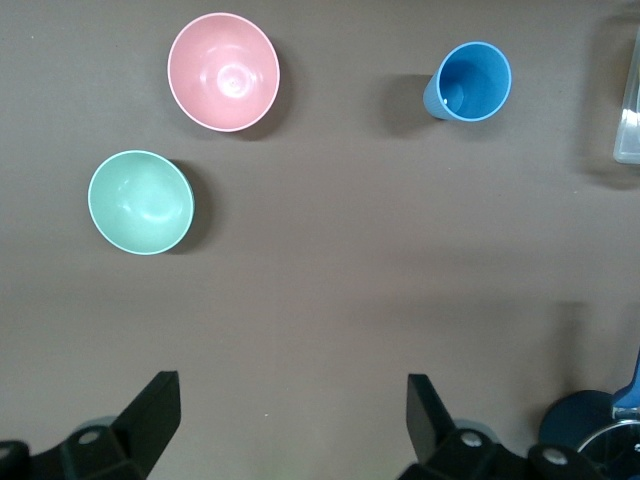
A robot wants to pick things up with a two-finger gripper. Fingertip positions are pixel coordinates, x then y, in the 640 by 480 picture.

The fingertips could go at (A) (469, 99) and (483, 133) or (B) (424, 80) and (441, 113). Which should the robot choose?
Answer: A

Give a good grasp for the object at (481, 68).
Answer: [[419, 72], [445, 81]]

